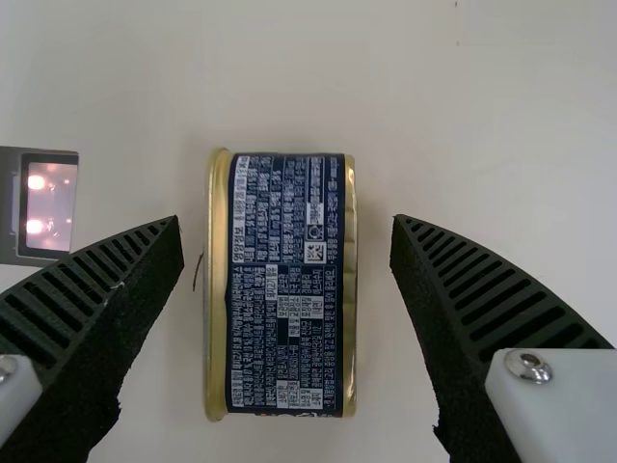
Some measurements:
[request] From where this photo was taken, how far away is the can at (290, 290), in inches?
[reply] Approximately 5.2 in
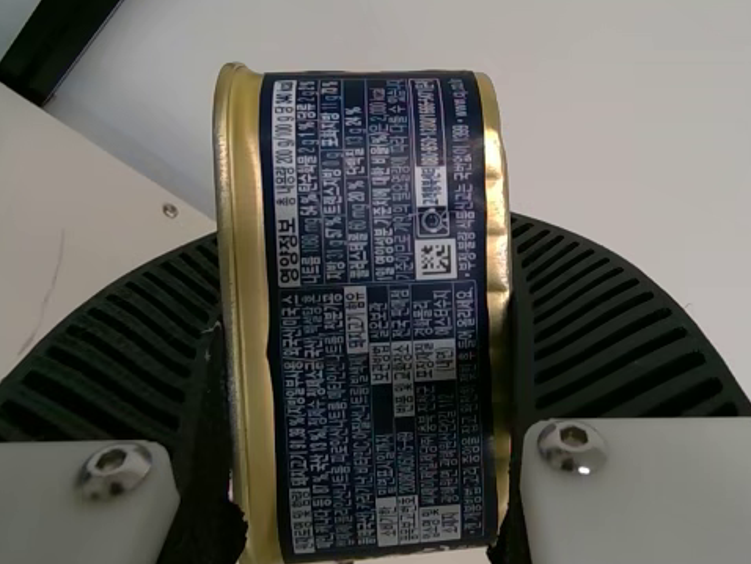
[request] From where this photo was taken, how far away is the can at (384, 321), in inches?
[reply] Approximately 4.0 in
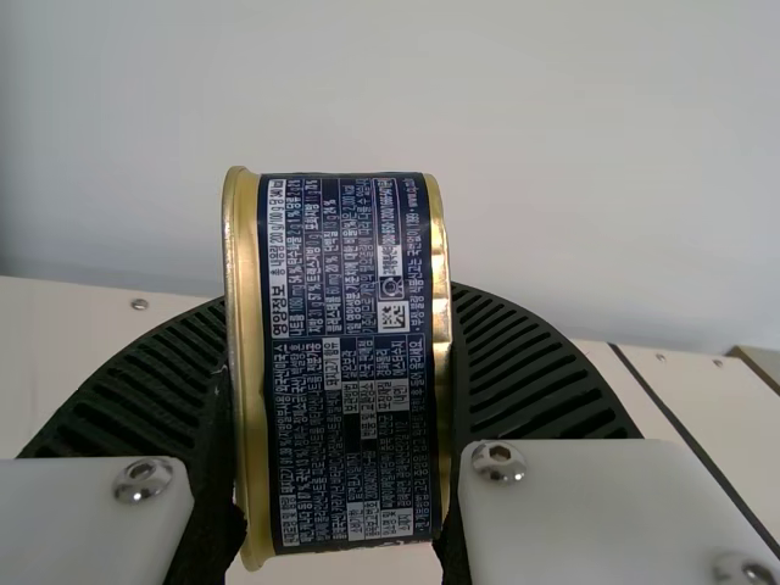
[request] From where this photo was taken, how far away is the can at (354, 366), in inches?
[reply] Approximately 3.9 in
